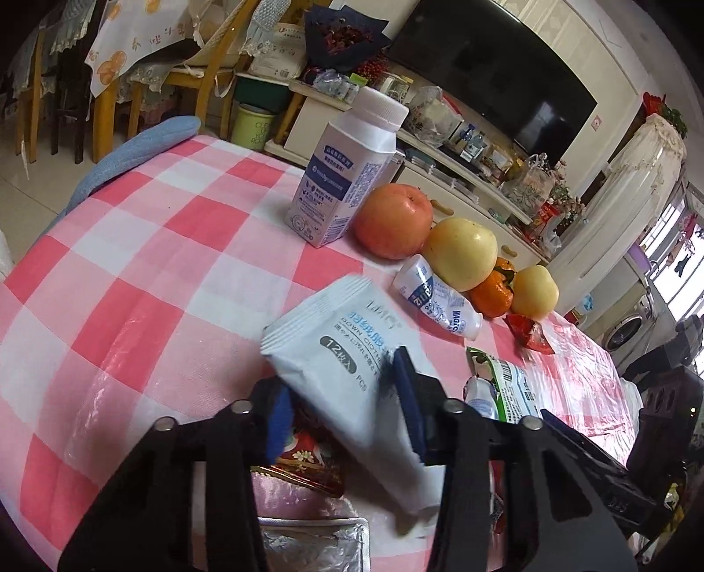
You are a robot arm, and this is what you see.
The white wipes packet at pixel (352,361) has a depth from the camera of 4.2 inches.
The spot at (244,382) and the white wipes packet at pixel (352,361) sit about 2.5 inches from each other.
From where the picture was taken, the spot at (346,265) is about 9.0 inches away.
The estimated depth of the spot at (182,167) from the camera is 8.7 inches.
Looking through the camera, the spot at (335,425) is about 3.7 inches away.
